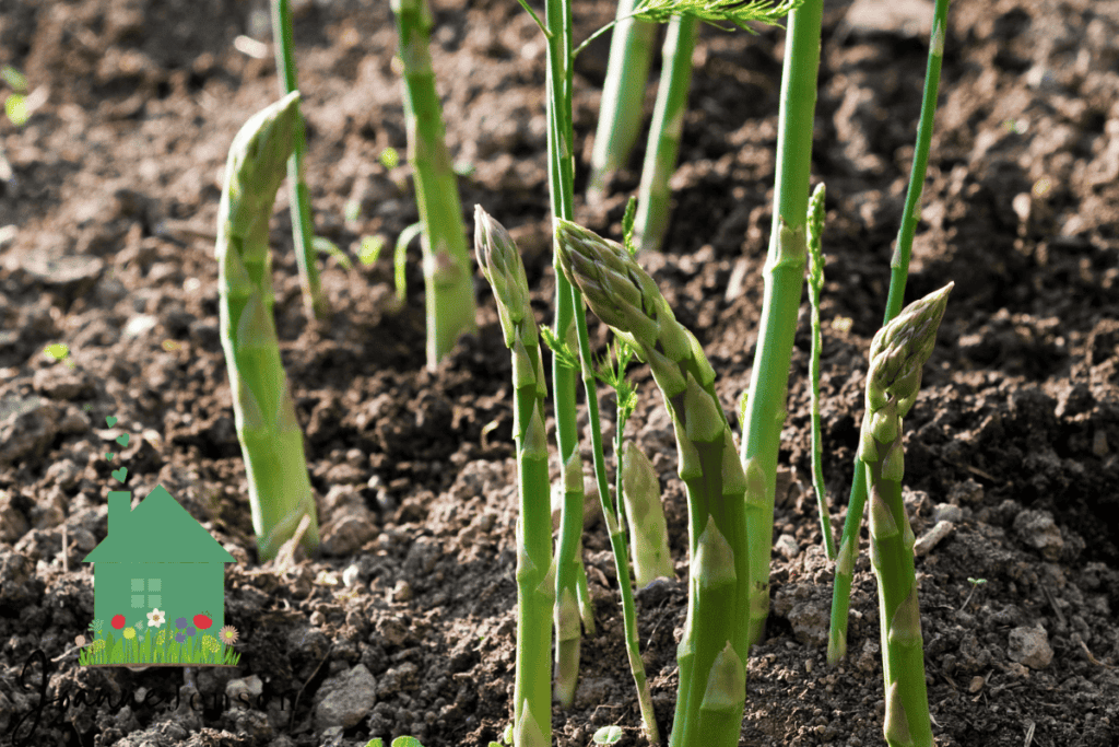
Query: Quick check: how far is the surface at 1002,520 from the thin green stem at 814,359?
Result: 12.1 cm
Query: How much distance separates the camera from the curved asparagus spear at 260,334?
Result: 55.5 cm
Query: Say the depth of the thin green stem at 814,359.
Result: 47.7 cm
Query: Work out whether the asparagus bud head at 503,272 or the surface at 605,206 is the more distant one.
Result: the surface at 605,206
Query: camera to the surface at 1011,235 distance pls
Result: 70.7 cm
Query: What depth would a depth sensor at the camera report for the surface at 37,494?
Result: 59.4 cm
